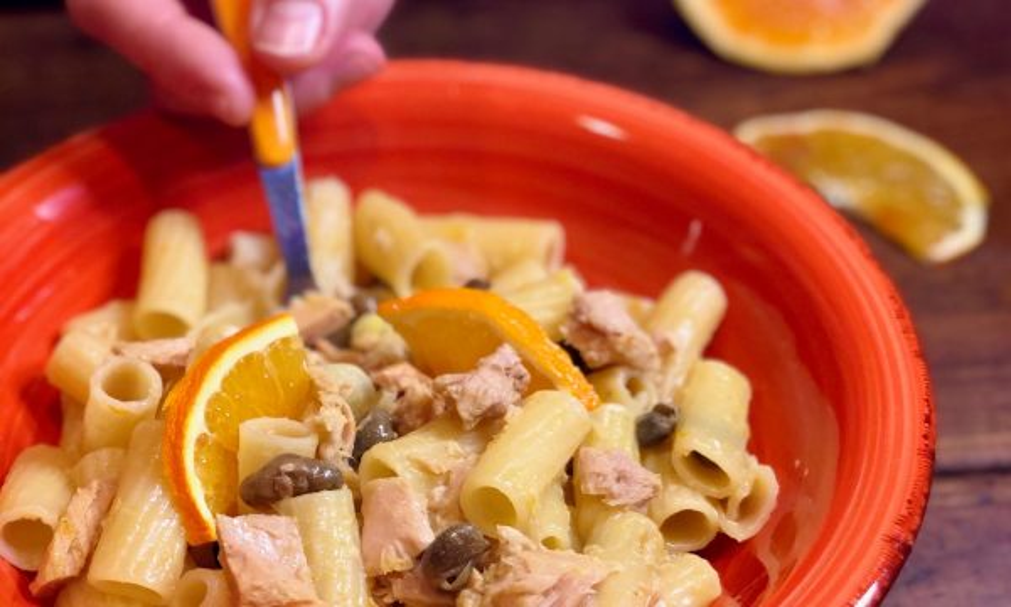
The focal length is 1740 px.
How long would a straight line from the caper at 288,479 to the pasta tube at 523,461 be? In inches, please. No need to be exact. The distance is about 2 in.
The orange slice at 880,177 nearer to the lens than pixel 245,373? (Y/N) N
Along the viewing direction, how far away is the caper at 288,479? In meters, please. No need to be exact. The caper at 288,479 sits about 0.38 m away.
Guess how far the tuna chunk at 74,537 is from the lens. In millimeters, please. Roughly 390 mm.
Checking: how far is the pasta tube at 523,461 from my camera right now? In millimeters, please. Depth: 393 mm.
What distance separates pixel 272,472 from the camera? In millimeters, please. About 385 mm from the camera.
